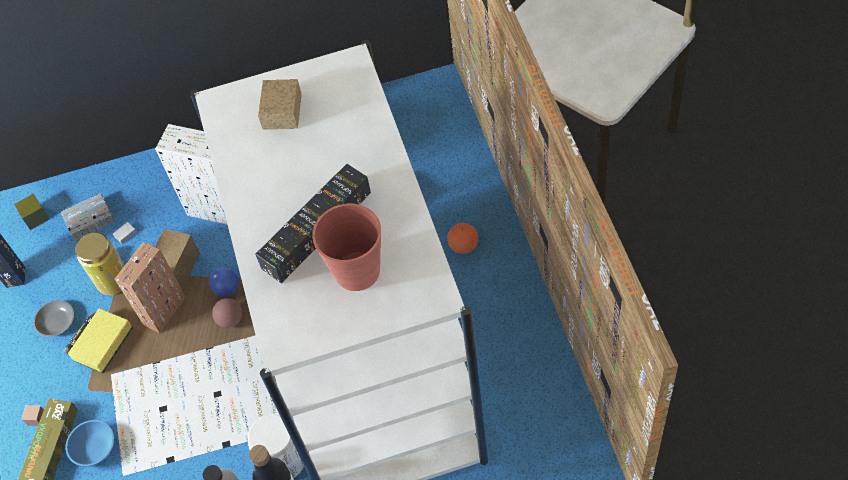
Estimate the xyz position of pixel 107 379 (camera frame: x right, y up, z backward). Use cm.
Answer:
(-60.1, -26.5, -215.4)

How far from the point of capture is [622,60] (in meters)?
2.989

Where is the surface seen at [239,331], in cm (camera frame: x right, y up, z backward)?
(-35.5, -17.6, -218.4)

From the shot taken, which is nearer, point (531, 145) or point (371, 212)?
point (371, 212)

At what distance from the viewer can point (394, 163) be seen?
167.6 centimetres

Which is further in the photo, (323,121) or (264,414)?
(264,414)

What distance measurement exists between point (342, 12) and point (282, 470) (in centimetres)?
104.6

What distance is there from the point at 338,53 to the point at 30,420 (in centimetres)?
91.0

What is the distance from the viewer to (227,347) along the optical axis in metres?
2.167

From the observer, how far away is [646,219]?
326.1 centimetres

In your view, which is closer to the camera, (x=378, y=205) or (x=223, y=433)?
(x=378, y=205)

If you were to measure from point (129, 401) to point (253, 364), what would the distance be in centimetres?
24.0

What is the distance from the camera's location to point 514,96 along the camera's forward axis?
1945mm

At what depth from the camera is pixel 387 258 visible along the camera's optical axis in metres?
1.589

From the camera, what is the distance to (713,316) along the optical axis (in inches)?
121.16

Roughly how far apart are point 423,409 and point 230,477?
362 mm

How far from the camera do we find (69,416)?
2092 mm
